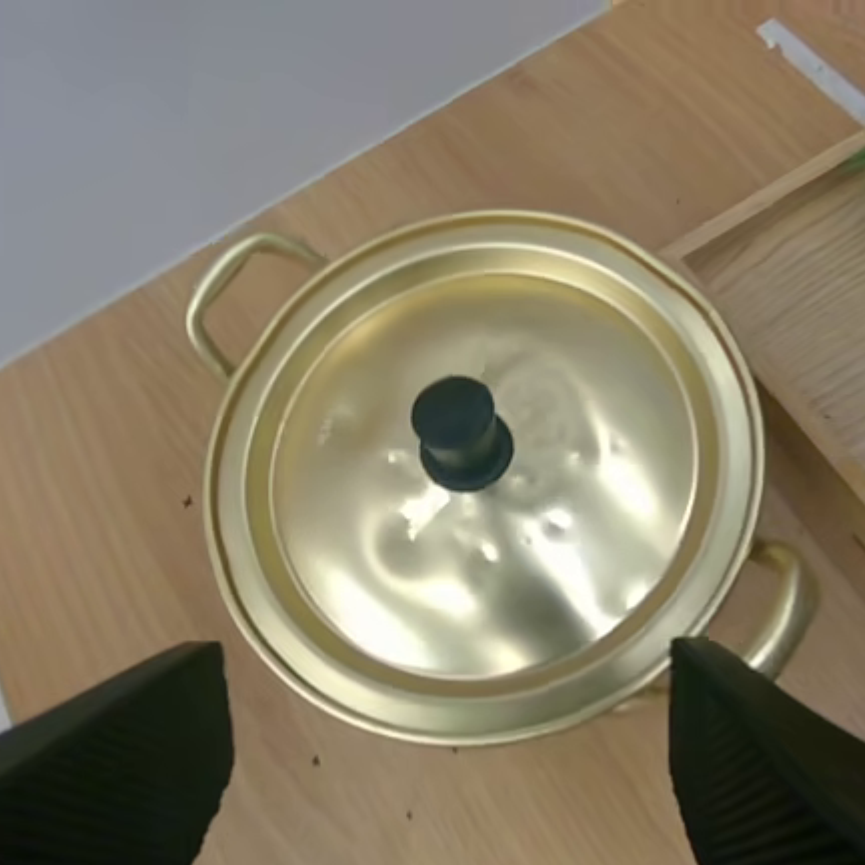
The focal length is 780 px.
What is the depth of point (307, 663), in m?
0.22
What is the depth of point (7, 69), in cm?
26.7
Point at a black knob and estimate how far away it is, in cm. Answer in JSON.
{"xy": [465, 439], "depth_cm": 20.8}
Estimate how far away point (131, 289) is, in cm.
36.8
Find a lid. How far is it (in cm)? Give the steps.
Location: (483, 481)
Endpoints: (209, 477), (759, 477)
Apparent span = 759 - 209 = 550 px
Physical span: about 16.8 cm
Distance from the camera = focal length * physical span / apparent span = 780 * 16.8 / 550 = 23.8 cm
